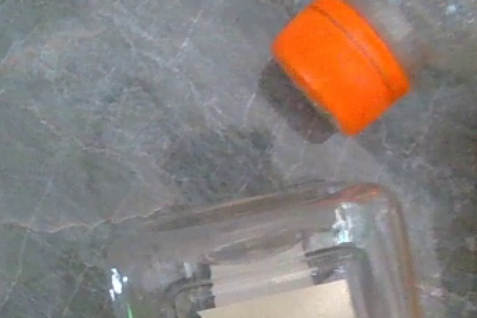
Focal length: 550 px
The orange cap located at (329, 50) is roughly 1.9 cm across.
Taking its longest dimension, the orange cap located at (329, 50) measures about 2.9 cm.
